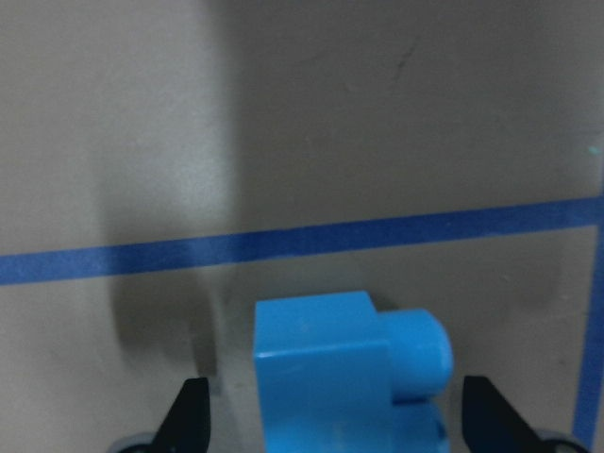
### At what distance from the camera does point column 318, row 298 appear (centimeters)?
It's 14.6 centimeters away.

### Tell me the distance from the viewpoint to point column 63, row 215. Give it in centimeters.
The depth is 13.7 centimeters.

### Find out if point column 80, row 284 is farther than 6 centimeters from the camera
yep

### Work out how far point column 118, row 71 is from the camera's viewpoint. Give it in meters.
Around 0.125 meters.

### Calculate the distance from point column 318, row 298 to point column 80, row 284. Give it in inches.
Straight line: 3.1 inches.

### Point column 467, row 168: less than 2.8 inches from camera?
nope

